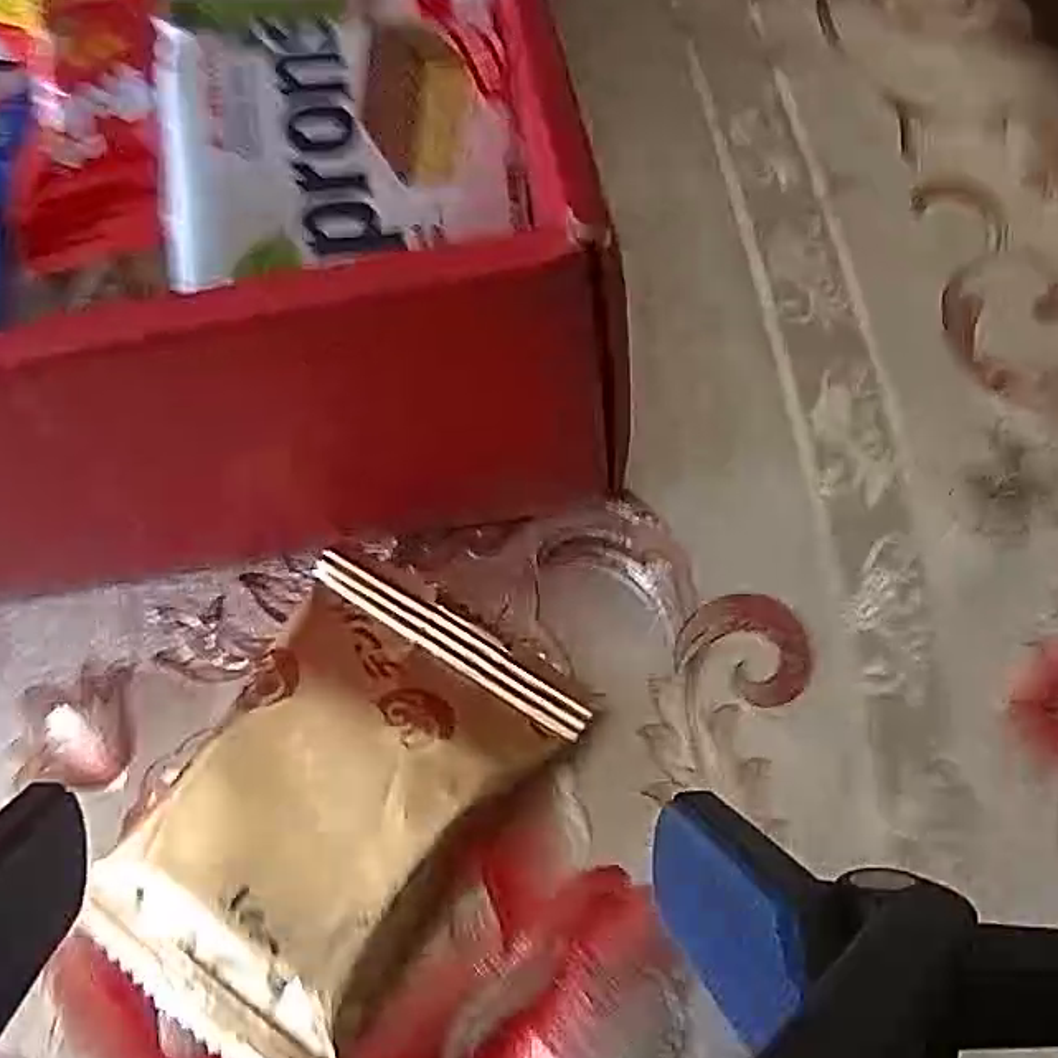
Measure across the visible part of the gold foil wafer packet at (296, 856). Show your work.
Actual span ≈ 7.8 cm
Opposite edges: (177, 1020), (469, 618)
Span in pixels = sqrt((469 - 177)^2 + (1020 - 618)^2) = 497 px
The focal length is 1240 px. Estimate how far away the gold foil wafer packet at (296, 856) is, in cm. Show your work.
Depth = focal length * actual span / span in pixels = 1240 * 7.8 / 497 = 19.5 cm
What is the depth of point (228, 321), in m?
0.151
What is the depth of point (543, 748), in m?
0.181
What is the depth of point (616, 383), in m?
0.175
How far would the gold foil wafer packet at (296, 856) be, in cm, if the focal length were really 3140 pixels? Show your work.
Depth = focal length * actual span / span in pixels = 3140 * 7.8 / 497 = 49.3 cm
